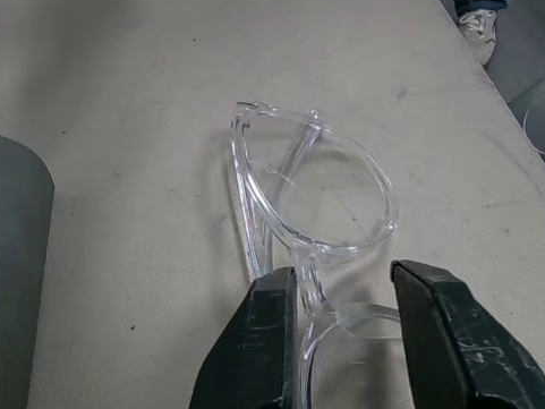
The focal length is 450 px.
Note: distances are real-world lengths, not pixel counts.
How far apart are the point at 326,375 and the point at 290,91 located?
0.095 metres

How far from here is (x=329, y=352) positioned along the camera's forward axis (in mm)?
113

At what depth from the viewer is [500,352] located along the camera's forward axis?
64 millimetres

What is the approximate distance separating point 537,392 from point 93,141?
14.2 cm

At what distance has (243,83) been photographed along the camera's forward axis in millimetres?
161

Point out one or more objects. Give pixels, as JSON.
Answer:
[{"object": "glasses", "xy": [312, 199]}]

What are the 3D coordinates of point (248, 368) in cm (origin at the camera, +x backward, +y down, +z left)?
(-6.5, 2.4, 0.3)

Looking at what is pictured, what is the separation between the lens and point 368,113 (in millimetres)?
149

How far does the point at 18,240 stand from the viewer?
0.127 metres

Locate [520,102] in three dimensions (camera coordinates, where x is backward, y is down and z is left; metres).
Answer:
(-0.313, -0.073, -0.178)

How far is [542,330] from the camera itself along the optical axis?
10.7cm

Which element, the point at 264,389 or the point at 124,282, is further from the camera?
the point at 124,282

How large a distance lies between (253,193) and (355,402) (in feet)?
0.217

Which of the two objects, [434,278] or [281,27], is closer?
[434,278]

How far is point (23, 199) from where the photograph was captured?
0.442 ft

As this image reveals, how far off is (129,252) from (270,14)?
109 millimetres

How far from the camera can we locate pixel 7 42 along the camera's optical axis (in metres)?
0.183
